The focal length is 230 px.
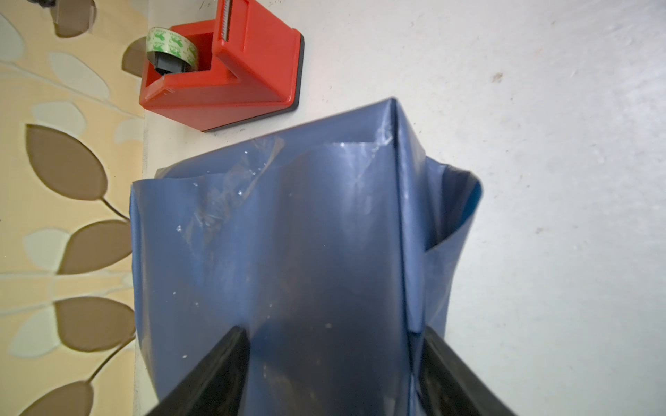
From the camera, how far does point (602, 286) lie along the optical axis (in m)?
0.09

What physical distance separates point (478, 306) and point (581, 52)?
0.12 m

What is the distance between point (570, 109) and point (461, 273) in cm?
8.4

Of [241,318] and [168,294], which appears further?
[168,294]

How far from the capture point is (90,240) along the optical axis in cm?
34.7

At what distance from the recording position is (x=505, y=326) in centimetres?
10.7

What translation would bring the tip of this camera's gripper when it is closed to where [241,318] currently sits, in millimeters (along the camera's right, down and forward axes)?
(-39, -5, 5)

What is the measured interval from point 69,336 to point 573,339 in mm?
515

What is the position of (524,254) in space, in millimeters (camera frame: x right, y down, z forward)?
(88, 20, 106)

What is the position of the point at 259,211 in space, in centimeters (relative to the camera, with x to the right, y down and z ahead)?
(-3.1, 0.2, 10.1)

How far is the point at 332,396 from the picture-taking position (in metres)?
0.08

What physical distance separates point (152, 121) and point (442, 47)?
17.48 inches

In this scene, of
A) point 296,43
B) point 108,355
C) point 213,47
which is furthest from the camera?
point 108,355

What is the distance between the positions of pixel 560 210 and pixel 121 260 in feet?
1.70

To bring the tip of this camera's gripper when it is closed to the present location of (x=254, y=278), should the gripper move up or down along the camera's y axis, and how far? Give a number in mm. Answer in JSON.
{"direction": "up", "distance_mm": 22}

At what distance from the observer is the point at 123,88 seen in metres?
0.42

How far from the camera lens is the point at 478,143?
4.74 inches

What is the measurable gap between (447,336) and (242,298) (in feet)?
0.34

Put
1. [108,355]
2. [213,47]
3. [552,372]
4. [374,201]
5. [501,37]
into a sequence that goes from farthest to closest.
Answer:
1. [108,355]
2. [213,47]
3. [501,37]
4. [552,372]
5. [374,201]

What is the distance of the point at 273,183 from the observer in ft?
0.32

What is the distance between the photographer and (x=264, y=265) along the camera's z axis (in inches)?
3.84

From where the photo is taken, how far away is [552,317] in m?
0.10

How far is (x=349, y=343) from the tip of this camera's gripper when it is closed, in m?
0.02

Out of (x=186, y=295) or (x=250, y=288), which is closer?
(x=250, y=288)

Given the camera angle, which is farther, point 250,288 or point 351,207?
point 250,288

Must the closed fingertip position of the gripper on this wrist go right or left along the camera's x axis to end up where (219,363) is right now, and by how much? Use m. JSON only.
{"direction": "left", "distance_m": 0.036}

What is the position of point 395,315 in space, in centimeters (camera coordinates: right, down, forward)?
(2.1, 3.3, 7.5)
